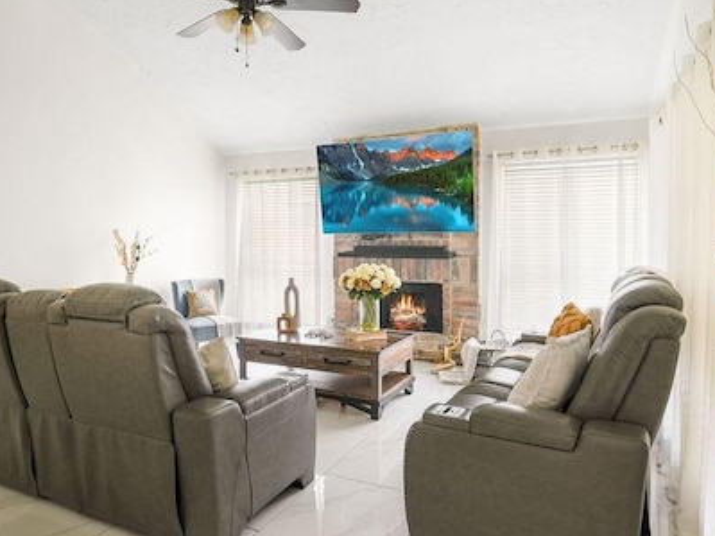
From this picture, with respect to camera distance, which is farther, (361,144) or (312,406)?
(361,144)

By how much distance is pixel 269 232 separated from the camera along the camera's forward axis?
283 inches

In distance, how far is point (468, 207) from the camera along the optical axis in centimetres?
579

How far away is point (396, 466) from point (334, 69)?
3899mm

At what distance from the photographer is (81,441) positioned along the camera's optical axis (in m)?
2.34

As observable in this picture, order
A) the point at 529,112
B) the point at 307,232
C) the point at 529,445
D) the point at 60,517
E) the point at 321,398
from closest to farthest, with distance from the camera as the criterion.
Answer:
the point at 529,445
the point at 60,517
the point at 321,398
the point at 529,112
the point at 307,232

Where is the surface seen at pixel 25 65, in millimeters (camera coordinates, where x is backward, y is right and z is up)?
(-4723, -3044, 1849)

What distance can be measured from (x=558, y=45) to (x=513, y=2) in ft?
2.19

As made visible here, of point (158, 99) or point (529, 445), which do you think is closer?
point (529, 445)

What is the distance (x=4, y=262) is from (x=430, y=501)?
435 centimetres

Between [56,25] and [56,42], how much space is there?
5.9 inches

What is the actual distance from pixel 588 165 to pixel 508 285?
1.50 meters

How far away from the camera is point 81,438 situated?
234 centimetres

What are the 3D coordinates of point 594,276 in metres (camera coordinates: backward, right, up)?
(-5.56, 2.49, -0.11)

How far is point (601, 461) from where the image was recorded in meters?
1.85

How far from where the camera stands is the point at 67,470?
2420mm

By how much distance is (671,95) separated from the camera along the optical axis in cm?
354

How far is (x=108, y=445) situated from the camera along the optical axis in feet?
7.41

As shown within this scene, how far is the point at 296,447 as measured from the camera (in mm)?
2667

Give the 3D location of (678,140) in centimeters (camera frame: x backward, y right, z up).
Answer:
(-314, 187, 74)

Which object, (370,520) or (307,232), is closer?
(370,520)

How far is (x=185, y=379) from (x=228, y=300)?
5383 mm

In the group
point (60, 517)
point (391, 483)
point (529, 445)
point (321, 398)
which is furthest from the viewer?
point (321, 398)
